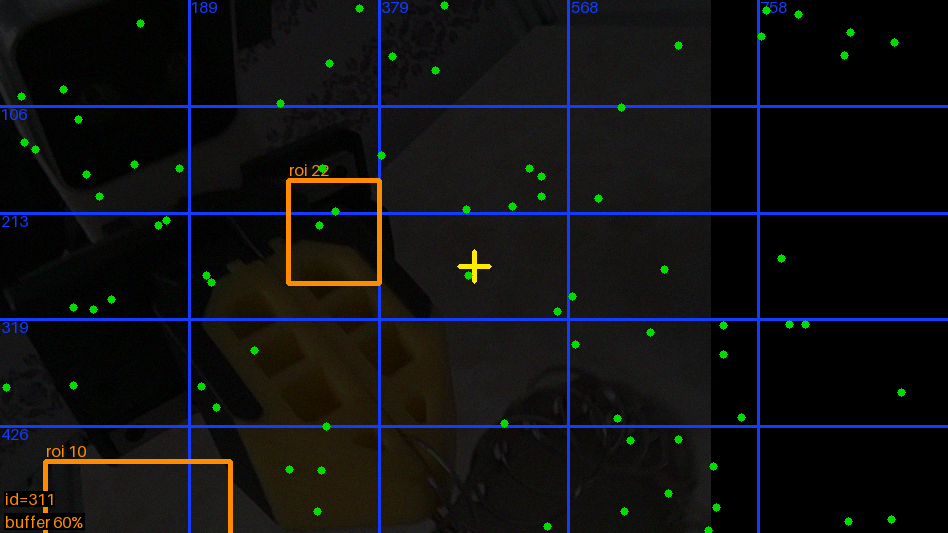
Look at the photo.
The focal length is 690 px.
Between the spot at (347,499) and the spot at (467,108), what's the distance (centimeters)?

67.5

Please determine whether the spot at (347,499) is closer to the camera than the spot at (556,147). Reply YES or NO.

YES

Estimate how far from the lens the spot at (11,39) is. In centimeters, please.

11.8

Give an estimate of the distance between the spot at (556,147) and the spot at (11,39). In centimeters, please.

53.9

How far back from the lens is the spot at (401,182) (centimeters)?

73.3

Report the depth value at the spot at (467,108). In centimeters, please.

76.0

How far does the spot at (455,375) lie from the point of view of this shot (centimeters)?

47.3

